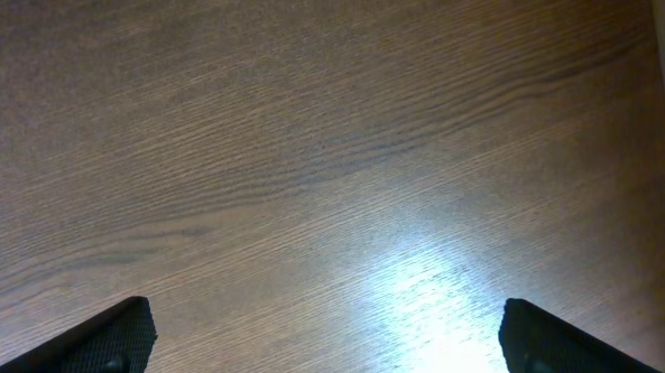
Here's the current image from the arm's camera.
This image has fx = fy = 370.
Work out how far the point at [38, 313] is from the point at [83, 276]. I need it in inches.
around 1.5 inches

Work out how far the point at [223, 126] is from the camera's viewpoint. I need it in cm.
around 23.8 centimeters

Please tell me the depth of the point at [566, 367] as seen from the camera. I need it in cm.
around 7.1 centimeters

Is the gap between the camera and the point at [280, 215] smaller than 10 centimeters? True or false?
false

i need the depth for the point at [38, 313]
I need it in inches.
around 9.4 inches

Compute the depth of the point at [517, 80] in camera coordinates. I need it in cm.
around 26.9 centimeters

